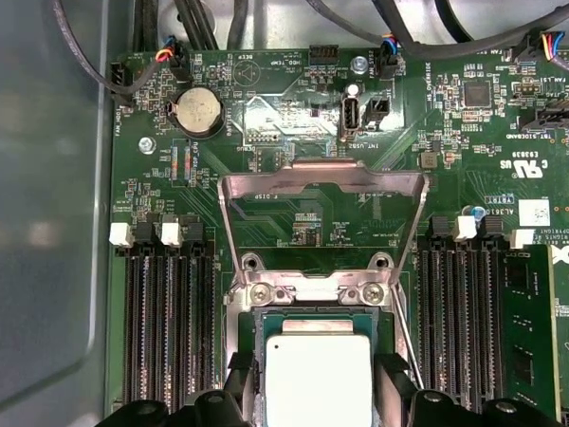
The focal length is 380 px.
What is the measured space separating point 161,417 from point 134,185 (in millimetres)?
102

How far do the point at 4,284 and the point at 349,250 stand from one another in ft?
0.397

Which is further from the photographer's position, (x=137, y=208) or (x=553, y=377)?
(x=137, y=208)

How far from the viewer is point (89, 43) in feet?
0.510

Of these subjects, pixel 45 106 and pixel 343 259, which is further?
pixel 343 259

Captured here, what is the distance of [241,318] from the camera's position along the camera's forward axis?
0.158 m

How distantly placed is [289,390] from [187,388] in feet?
0.144

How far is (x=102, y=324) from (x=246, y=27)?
15.4 cm

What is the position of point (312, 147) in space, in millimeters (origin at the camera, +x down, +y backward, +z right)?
(-29, -165, 12)

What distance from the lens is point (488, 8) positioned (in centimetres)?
18.2

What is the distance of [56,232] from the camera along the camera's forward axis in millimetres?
134

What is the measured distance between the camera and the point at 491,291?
0.152 meters

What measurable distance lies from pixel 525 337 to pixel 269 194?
0.112 meters

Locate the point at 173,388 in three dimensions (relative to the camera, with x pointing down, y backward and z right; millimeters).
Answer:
(74, -156, -47)

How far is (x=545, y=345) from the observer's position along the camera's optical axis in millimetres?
125

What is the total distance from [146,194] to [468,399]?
0.162 metres

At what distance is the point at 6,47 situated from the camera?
111mm

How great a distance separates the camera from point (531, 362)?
0.431ft

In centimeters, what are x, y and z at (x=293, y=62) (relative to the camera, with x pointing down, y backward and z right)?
(-6.8, -16.9, 0.4)

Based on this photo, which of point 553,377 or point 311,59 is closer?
point 553,377

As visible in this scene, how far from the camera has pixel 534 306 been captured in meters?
0.131
